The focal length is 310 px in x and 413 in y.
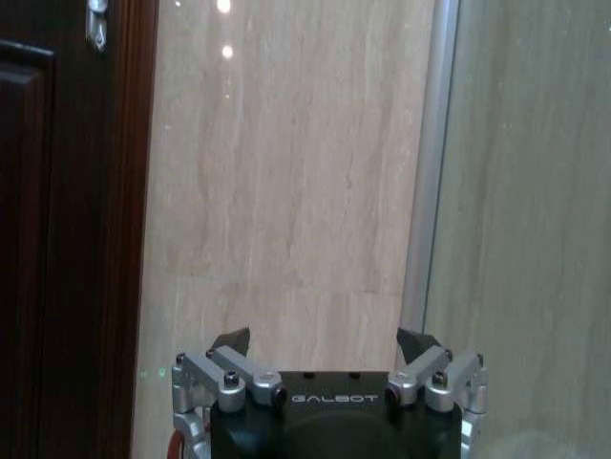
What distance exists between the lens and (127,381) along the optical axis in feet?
1.72

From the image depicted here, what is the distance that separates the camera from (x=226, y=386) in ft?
0.42

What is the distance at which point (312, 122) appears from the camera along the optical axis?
593 mm

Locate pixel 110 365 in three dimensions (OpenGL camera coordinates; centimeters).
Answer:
(-33.3, -16.4, -51.3)

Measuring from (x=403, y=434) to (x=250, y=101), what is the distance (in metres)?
0.52

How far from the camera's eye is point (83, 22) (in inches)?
22.51

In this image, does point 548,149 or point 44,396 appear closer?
point 44,396

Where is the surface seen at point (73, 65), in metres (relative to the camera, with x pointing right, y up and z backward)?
(-0.442, 0.237, -0.573)

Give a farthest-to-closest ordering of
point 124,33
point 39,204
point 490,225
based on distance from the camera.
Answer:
point 490,225 → point 39,204 → point 124,33

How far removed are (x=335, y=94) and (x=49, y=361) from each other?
27.06 inches

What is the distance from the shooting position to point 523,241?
2.461ft

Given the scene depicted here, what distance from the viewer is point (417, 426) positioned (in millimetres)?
123

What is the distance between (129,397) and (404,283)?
1.801 ft

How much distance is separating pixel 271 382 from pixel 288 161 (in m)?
0.48

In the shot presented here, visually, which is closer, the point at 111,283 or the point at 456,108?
the point at 111,283

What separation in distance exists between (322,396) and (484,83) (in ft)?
2.44

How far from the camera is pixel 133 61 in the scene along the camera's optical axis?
491 mm

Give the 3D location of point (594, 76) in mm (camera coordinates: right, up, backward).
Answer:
(713, 296, -774)

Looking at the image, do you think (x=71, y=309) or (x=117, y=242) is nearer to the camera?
(x=117, y=242)

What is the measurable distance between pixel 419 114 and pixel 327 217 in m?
0.26

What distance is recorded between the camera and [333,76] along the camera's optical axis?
0.60m

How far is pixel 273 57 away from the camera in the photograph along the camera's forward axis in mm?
566

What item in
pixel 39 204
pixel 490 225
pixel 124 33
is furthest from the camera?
pixel 490 225
